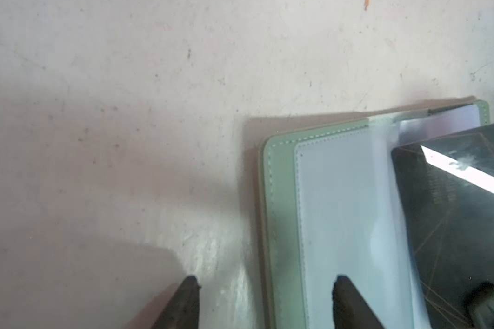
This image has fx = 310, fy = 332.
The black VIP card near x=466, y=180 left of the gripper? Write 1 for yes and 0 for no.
0

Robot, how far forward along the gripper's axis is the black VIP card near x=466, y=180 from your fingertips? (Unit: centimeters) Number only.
5.2

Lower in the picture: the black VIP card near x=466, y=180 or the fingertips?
the fingertips

